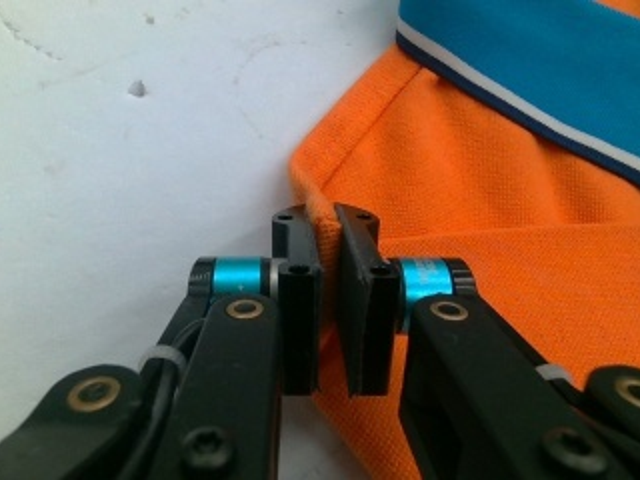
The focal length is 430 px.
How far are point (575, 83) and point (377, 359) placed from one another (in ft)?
0.405

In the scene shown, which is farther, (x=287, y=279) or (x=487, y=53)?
(x=487, y=53)

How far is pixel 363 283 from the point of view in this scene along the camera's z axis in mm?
78

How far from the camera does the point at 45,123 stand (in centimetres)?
11.5

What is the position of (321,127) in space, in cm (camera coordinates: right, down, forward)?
(0.0, -3.3, 12.7)

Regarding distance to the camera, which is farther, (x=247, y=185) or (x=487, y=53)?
(x=487, y=53)

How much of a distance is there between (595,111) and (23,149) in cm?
17.3

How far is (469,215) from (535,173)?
0.028 metres

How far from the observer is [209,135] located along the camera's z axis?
12.6cm

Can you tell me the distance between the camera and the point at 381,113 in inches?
5.24

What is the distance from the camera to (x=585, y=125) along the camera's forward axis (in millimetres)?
145

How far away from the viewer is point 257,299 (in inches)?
2.84

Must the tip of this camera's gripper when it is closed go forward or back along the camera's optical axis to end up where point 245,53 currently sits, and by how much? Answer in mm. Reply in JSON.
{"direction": "forward", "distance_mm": 32}

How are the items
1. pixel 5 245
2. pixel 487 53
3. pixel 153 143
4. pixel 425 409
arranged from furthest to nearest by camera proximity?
pixel 487 53, pixel 153 143, pixel 5 245, pixel 425 409

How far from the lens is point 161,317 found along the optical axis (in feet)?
0.324

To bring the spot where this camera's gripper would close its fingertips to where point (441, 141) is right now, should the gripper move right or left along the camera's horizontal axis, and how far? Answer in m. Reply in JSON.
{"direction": "right", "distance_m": 0.035}

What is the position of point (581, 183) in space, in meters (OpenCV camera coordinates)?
(0.077, -0.017, 0.135)

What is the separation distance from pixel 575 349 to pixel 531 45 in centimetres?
10.1

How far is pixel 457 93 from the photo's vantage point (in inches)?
5.77

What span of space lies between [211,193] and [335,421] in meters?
0.066

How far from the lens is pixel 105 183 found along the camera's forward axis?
11.1cm

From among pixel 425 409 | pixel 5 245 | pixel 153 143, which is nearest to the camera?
pixel 425 409

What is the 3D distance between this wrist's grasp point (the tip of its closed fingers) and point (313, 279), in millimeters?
36

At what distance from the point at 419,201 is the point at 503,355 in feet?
0.191

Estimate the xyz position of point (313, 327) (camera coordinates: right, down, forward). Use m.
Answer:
(-0.001, 0.016, 0.080)

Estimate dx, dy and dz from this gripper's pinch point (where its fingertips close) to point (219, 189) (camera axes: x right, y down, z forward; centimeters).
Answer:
(-2.9, -2.0, 0.5)
